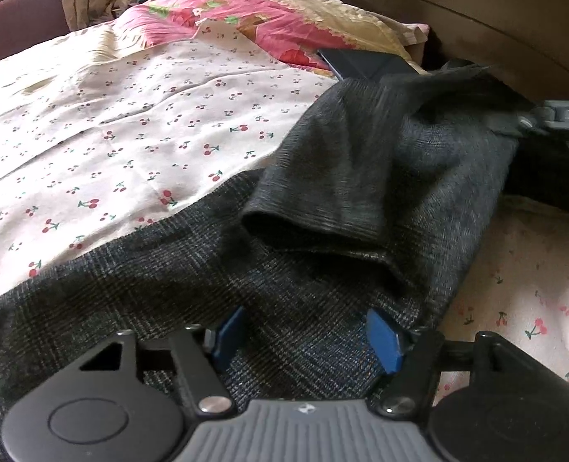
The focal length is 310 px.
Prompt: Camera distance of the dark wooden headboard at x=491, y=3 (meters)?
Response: roughly 0.387 m

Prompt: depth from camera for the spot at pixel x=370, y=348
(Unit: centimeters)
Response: roughly 14.6 cm

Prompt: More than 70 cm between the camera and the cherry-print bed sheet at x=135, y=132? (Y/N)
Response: N

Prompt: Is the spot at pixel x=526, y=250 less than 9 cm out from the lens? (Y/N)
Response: N

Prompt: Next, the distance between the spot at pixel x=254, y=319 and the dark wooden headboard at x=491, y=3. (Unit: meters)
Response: roughly 0.691 m

